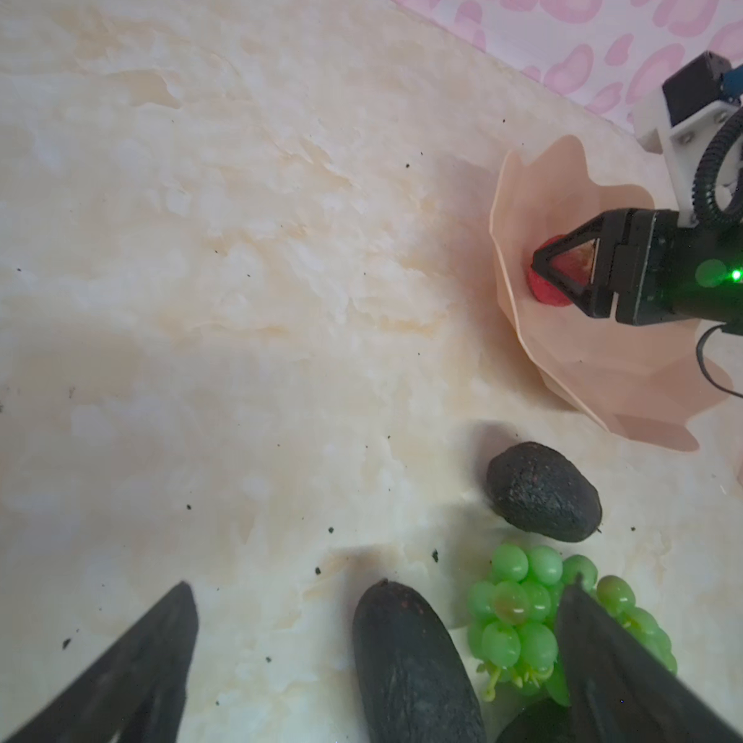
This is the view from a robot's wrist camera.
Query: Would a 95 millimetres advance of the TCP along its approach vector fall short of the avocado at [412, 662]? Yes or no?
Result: No
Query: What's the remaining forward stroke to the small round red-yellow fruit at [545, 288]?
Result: Around 279 millimetres
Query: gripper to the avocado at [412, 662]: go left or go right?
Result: Right
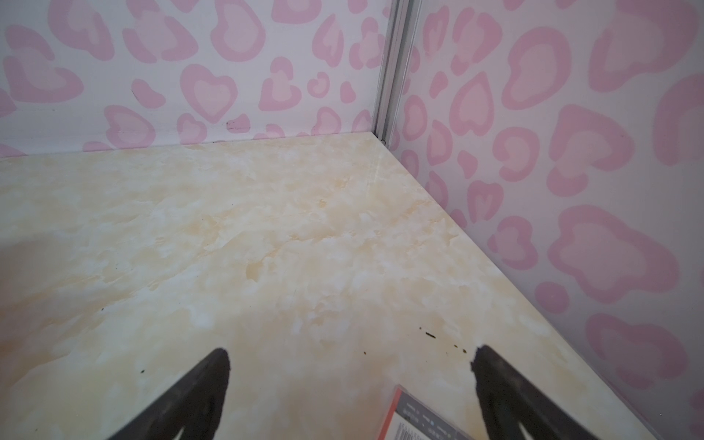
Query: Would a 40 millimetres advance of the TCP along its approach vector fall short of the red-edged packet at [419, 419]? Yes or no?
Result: No
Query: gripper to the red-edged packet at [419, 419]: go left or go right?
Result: Right
